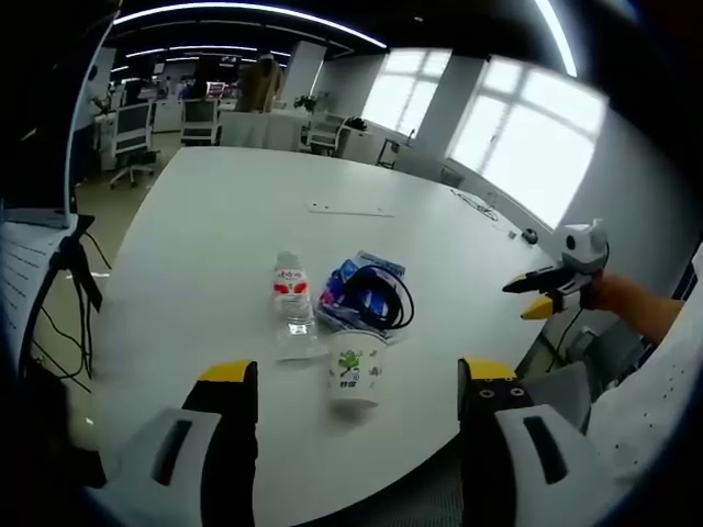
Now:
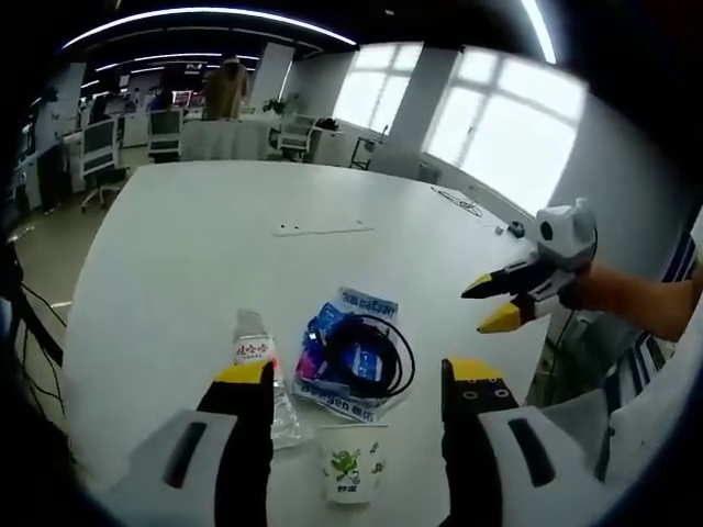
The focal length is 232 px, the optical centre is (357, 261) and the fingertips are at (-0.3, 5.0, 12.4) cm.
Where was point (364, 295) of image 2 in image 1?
[378, 259]
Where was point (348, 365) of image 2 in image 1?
[362, 301]
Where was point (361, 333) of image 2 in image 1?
[374, 283]
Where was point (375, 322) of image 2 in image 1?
[386, 275]
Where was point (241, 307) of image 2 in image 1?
[280, 252]
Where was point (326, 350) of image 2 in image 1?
[345, 288]
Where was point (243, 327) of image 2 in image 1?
[281, 264]
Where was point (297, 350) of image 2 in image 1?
[321, 287]
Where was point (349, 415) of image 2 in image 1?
[358, 331]
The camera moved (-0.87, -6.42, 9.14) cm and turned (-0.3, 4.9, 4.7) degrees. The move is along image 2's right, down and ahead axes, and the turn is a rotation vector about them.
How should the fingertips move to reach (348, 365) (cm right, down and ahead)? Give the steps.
In image 1: (362, 301)
Lens distortion: too large to triangulate
Depth by eye ~ 26.0 cm
Right of the camera ~ -1.1 cm
Down from the camera ~ 12.6 cm
Offset = (right, down, depth) - fingertips = (-1.1, 12.6, 26.0) - (-0.3, 5.0, 12.4) = (-0.8, 7.6, 13.6) cm
Between the fingers? no
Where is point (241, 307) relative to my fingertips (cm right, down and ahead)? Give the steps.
In image 1: (280, 252)
Lens distortion: too large to triangulate
Depth by eye ~ 30.3 cm
Right of the camera ~ -17.0 cm
Down from the camera ~ 6.8 cm
Offset = (right, down, depth) - fingertips = (-17.0, 6.8, 30.3) - (-0.3, 5.0, 12.4) = (-16.7, 1.8, 17.9) cm
Between the fingers? no
